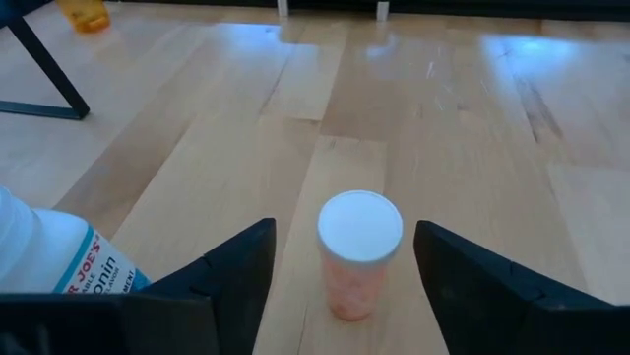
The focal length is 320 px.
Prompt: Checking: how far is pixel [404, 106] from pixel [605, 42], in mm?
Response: 216

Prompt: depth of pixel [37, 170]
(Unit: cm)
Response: 20.8

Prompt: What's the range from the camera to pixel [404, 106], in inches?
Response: 9.3

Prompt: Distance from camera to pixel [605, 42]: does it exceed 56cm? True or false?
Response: False

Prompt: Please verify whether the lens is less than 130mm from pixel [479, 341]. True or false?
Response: True

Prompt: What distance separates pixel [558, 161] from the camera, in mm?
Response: 194

